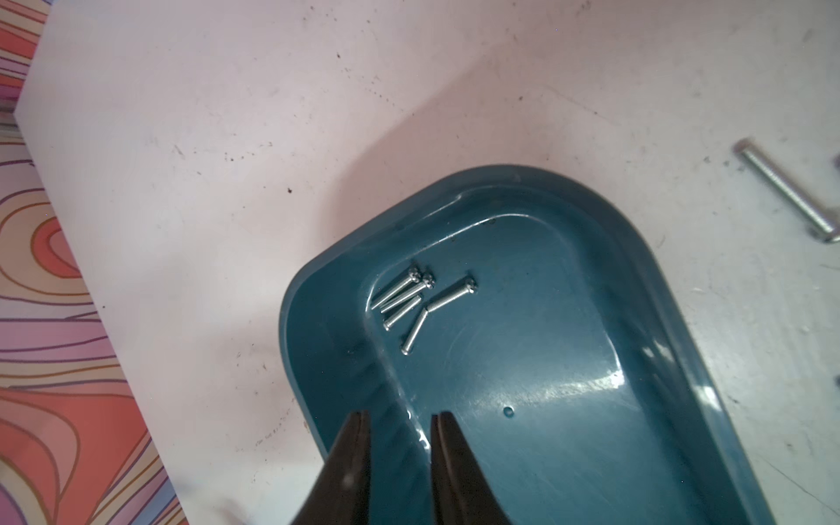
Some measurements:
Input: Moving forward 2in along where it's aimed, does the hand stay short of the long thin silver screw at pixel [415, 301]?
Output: Yes
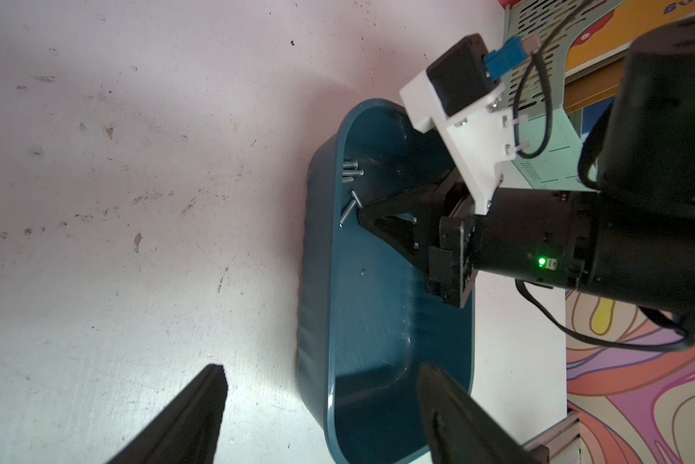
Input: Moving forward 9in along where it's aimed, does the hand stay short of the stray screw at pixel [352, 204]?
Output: No
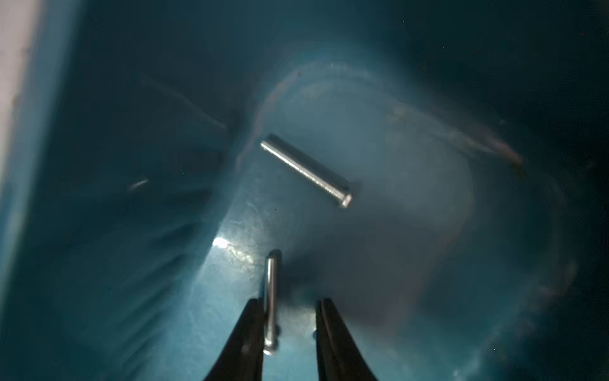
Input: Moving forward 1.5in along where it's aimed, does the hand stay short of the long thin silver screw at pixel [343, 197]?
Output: No
